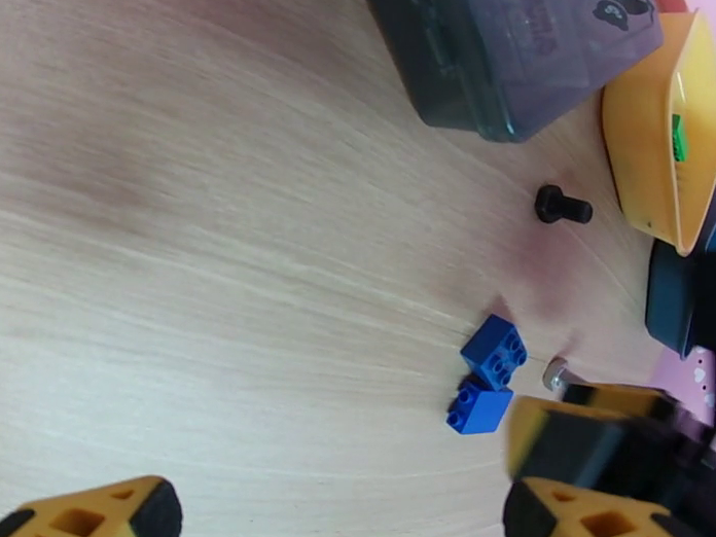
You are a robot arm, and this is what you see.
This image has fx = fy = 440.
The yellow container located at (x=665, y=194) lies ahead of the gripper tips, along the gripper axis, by 173 millimeters.
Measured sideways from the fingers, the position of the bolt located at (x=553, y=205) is 127 millimeters to the right.
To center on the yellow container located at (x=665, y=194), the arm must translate right.
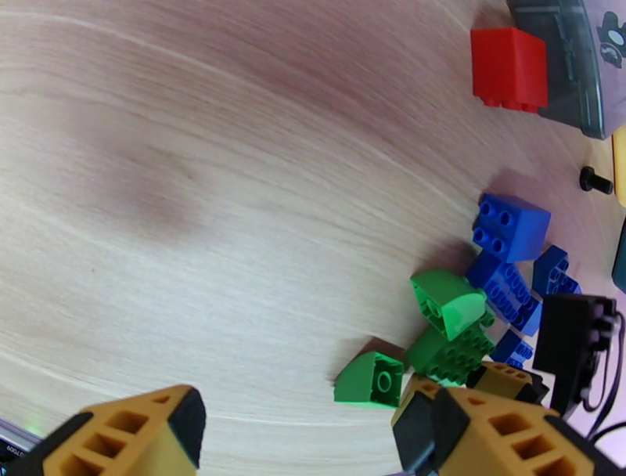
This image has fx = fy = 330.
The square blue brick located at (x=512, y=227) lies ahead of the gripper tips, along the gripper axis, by 84 millimeters.
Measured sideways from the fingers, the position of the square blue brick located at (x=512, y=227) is 106 millimeters to the right.
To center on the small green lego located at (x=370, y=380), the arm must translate right.
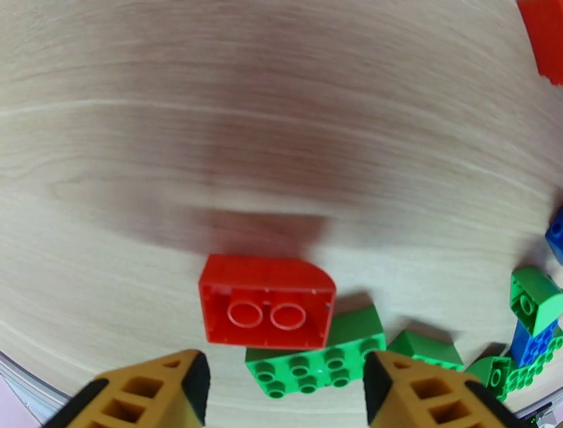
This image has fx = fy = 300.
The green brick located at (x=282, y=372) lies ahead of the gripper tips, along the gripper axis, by 19 millimeters.
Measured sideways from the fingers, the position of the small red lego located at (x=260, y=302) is 10 millimeters to the left.
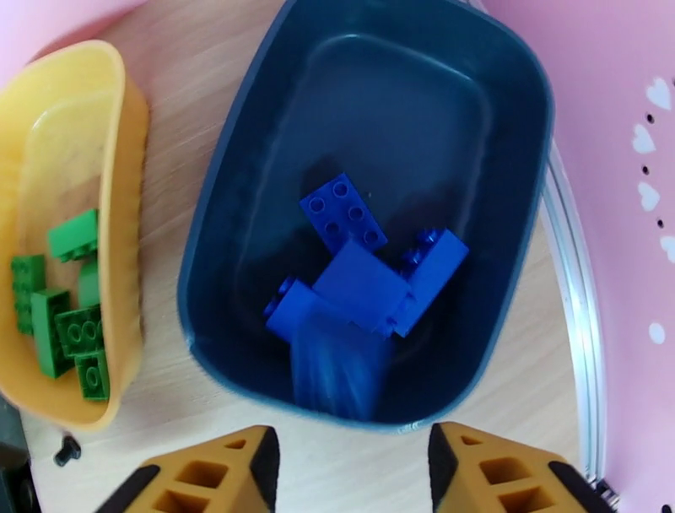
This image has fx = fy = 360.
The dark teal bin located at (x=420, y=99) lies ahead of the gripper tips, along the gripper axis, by 190 millimeters.
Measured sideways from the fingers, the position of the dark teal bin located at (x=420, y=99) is 47 millimeters to the right.
